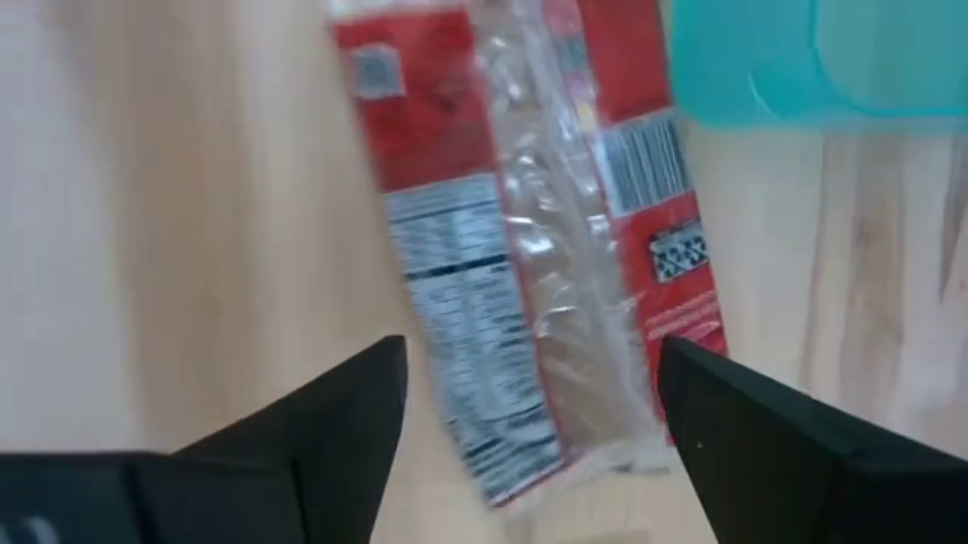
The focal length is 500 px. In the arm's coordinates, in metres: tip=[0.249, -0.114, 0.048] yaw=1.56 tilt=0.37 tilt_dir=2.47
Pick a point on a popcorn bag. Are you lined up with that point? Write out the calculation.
Popcorn bag: pixel (478, 248)
Where the gripper would land: (502, 333)
Error right in the picture ≈ -0.006 m
Error up in the picture ≈ 0.024 m
Picture right, in the arm's axes = (cos(yaw), sin(yaw)) = (cos(1.56), sin(1.56)) = (0.011, 1.000)
Picture up, in the arm's axes = (-sin(yaw), cos(yaw)) = (-1.000, 0.011)
Move = error right · picture right + error up · picture up = -0.006 · (0.011, 1.000) + 0.024 · (-1.000, 0.011) = (-0.024, -0.006) m
Target = tip + move = (0.249, -0.114) + (-0.024, -0.006) = (0.225, -0.120) m
Length of the move = √((-0.024)² + (-0.006)²) = 0.025 m
Lined up (within 0.02 m)? 0.025 ≥ 0.02, so no
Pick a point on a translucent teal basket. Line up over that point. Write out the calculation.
Translucent teal basket: pixel (896, 83)
Where the gripper would land: (502, 333)
Error right in the picture ≈ 0.167 m
Error up in the picture ≈ 0.089 m
Picture right, in the arm's axes = (cos(yaw), sin(yaw)) = (cos(1.56), sin(1.56)) = (0.011, 1.000)
Picture up, in the arm's axes = (-sin(yaw), cos(yaw)) = (-1.000, 0.011)
Move = error right · picture right + error up · picture up = 0.167 · (0.011, 1.000) + 0.089 · (-1.000, 0.011) = (-0.087, 0.168) m
Target = tip + move = (0.249, -0.114) + (-0.087, 0.168) = (0.162, 0.054) m
Length of the move = √((-0.087)² + 0.168²) = 0.189 m
Lined up before moving (within 0.02 m)? 0.189 ≥ 0.02, so no
